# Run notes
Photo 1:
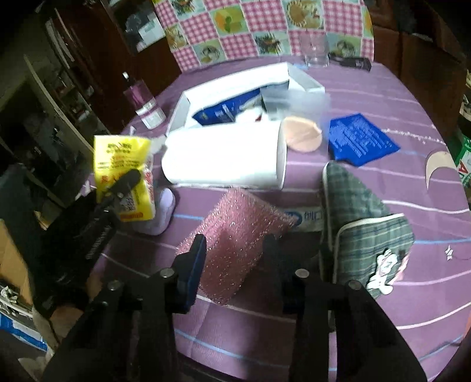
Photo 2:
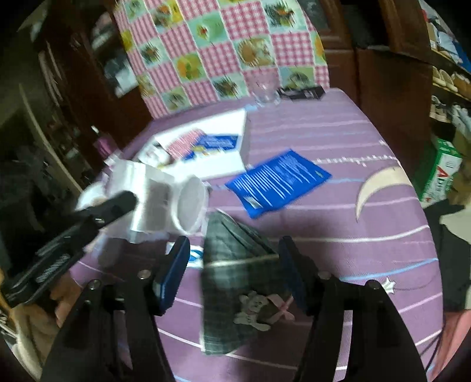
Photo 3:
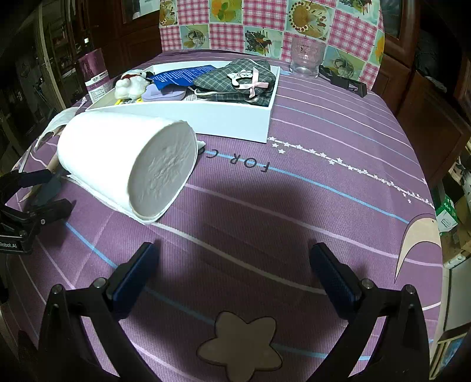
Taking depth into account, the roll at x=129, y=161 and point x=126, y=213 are 0.043 metres apart.
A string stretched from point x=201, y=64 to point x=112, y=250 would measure 0.336 metres.
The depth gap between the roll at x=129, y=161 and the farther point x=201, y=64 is 0.192 metres.
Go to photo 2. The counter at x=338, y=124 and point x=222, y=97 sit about 0.470 metres from each other.
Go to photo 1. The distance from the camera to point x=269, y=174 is 0.165 metres.
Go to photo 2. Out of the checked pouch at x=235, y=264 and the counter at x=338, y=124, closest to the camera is the checked pouch.
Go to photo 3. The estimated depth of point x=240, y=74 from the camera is 0.187 metres.
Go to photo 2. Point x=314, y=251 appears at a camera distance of 0.161 metres.
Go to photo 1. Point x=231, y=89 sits 0.384 metres from the camera.
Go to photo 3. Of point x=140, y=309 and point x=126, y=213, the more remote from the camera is point x=126, y=213.
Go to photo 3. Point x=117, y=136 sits 0.094 metres from the camera.
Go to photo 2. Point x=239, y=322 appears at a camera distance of 0.108 metres.
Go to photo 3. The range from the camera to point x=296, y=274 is 0.103 metres.
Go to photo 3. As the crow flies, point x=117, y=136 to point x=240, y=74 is 0.165 metres.
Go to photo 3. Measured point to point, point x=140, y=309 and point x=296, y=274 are 0.103 metres apart.
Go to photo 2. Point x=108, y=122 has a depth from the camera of 0.869 metres.
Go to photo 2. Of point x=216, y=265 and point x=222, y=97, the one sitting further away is point x=222, y=97.
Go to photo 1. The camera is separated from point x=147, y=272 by 0.183 metres.
